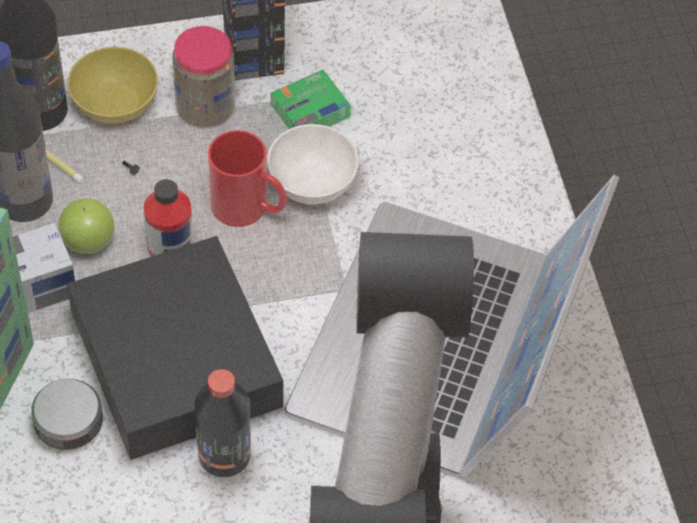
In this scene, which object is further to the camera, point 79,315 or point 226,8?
point 226,8

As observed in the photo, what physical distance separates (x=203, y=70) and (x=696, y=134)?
4.008ft

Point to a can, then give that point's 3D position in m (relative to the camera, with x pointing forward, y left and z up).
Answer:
(67, 414), at (2.276, 0.340, -0.185)

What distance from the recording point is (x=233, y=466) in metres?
2.26

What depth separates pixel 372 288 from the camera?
1752mm

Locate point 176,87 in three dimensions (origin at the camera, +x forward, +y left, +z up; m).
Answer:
(2.529, 0.232, 0.234)

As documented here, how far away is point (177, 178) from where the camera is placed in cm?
252.2

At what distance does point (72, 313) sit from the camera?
93.82 inches

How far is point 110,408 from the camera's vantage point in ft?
7.59

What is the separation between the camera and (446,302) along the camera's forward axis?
1.76 meters

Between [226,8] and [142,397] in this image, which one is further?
[226,8]

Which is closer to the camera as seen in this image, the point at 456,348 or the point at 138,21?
the point at 456,348

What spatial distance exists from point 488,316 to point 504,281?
0.06 meters

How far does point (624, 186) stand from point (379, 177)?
89.0 cm

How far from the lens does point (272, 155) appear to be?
2498 mm

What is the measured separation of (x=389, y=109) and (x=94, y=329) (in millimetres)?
558

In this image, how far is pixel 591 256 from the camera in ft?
10.57

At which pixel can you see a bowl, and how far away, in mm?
(313, 163), 2538 mm

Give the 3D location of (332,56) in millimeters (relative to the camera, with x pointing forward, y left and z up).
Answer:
(2653, 23, 290)
